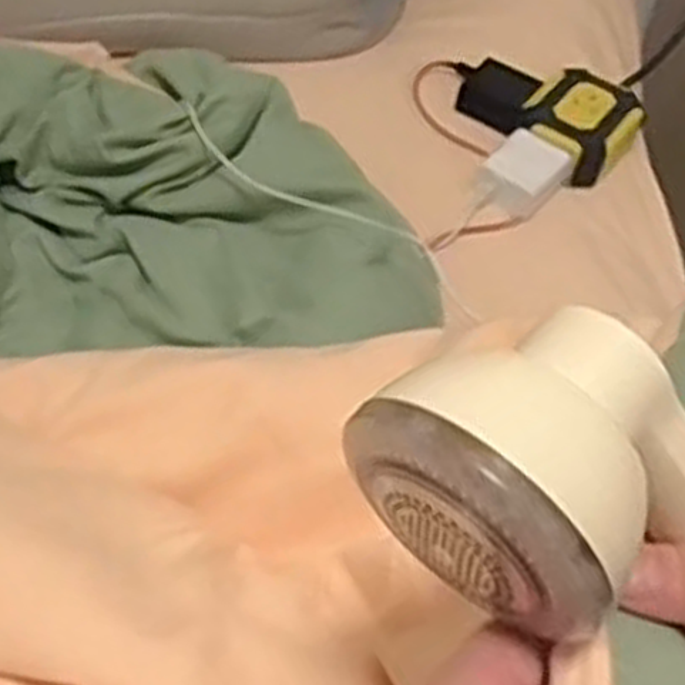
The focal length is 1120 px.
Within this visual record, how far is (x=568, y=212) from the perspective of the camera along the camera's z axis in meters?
0.891

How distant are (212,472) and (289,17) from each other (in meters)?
0.530

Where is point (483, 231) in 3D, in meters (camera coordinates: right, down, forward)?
(0.107, -0.084, 0.858)

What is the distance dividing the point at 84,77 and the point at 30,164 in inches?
3.05

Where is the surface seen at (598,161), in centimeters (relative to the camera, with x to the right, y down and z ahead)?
(20.6, -14.6, 91.2)

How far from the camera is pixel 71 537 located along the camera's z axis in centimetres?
45.0

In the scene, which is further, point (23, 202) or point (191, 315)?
point (23, 202)

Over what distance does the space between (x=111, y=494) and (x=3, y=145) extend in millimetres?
428

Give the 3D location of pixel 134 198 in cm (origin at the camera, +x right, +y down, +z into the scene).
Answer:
(-15.1, -10.4, 81.0)

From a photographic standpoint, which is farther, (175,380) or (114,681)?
(175,380)

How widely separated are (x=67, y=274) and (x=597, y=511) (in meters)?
0.583

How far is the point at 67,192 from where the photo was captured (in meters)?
0.828

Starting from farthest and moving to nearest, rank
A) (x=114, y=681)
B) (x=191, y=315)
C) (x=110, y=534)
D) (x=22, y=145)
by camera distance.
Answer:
(x=22, y=145)
(x=191, y=315)
(x=110, y=534)
(x=114, y=681)

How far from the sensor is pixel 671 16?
5.065 ft

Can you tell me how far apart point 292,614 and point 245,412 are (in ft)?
0.406

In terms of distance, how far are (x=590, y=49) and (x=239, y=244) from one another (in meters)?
0.456

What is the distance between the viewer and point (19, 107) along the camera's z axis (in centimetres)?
81.2

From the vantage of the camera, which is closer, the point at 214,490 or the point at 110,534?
the point at 110,534

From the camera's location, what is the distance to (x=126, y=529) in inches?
18.52

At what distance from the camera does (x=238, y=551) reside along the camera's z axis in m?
0.536

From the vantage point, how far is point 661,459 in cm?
30.8

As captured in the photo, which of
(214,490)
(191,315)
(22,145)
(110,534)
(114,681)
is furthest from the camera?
(22,145)

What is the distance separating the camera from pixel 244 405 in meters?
0.586
